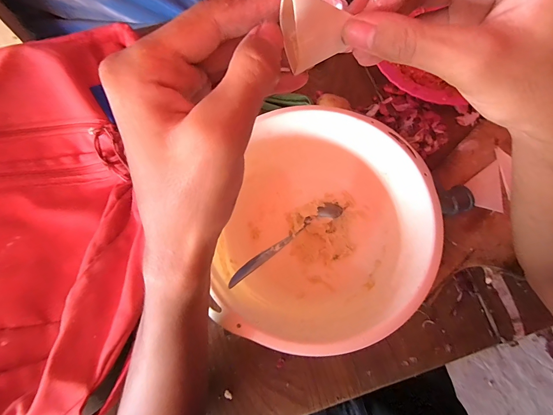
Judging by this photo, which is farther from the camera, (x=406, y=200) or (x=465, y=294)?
(x=465, y=294)

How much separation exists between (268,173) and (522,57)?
0.31 metres

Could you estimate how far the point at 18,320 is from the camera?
1.162 ft

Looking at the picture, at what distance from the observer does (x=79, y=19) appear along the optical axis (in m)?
0.70

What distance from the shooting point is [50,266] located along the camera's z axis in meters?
0.38

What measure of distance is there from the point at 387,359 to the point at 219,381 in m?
0.19

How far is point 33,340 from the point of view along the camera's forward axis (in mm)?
347

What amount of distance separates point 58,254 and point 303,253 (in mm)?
300

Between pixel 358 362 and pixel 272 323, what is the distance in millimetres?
134

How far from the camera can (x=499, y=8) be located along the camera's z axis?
4.75 inches

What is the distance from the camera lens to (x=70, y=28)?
0.74 metres

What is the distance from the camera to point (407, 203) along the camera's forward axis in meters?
0.33

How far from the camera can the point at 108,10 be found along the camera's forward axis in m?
0.68

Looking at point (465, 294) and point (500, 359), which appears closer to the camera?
point (465, 294)

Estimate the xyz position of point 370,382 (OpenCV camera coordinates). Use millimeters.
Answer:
(106, 194, 342)

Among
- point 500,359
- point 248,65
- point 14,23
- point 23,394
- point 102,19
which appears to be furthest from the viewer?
point 500,359

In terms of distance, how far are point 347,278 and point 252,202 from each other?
6.14 inches

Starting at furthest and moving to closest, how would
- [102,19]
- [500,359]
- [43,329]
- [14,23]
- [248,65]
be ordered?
[500,359], [102,19], [14,23], [43,329], [248,65]

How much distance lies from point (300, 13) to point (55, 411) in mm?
391

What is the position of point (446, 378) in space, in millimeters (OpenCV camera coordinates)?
(276, 274, 488)

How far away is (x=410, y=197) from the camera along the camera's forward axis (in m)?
0.32

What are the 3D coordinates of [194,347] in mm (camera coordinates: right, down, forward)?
(-55, 94, 214)

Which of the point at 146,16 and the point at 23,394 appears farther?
the point at 146,16
